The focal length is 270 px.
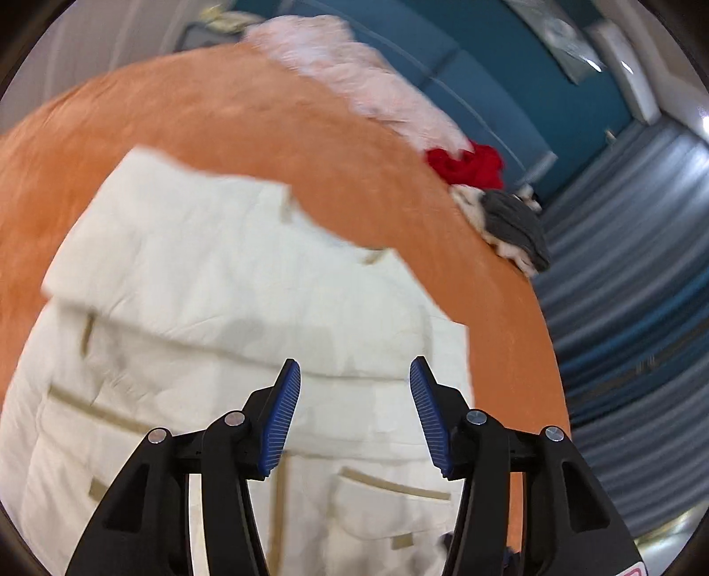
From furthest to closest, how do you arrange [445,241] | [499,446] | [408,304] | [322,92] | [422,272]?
[322,92], [445,241], [422,272], [408,304], [499,446]

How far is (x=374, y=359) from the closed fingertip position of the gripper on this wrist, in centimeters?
17.8

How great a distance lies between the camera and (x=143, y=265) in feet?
0.63

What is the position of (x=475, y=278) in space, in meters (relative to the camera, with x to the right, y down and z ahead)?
(0.317, -0.049, 0.676)

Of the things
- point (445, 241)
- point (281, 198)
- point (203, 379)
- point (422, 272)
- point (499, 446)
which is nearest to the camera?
point (499, 446)

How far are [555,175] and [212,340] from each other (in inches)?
90.38

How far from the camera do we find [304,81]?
0.79m

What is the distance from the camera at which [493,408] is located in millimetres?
438

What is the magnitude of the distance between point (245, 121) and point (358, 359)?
0.50 meters

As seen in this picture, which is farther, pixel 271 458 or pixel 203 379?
pixel 203 379

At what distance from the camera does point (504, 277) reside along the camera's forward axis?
34.06 inches

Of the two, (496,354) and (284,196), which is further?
(496,354)

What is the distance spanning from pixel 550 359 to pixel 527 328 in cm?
21.0

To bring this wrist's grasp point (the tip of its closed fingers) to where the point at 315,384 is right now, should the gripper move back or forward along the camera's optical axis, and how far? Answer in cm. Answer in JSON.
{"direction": "forward", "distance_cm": 12.0}

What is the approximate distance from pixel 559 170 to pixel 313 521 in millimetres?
2330

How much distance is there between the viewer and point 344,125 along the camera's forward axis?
0.72m

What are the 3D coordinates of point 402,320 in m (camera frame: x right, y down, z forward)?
(0.061, 0.031, 0.360)

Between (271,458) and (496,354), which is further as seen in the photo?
(496,354)

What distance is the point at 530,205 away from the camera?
1666 mm

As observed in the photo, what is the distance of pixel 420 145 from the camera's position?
40.67 inches

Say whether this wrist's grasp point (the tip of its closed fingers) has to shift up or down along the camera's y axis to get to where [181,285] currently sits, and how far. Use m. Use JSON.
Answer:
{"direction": "up", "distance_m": 0.045}

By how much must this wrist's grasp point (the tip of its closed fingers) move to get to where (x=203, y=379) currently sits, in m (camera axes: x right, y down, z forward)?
(-0.124, 0.032, 0.060)

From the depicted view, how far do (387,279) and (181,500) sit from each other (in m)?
0.36

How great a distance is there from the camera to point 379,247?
0.47m

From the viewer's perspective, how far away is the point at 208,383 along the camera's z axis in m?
0.19

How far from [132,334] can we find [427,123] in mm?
1269

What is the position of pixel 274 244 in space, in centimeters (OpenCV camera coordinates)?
(-9.5, -6.1, 30.3)
